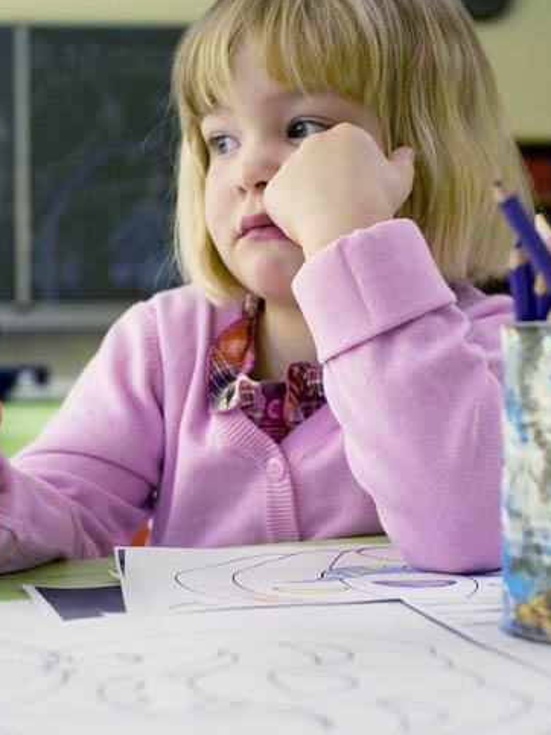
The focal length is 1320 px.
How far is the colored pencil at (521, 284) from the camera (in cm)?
52.5
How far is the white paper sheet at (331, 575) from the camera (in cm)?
68.1
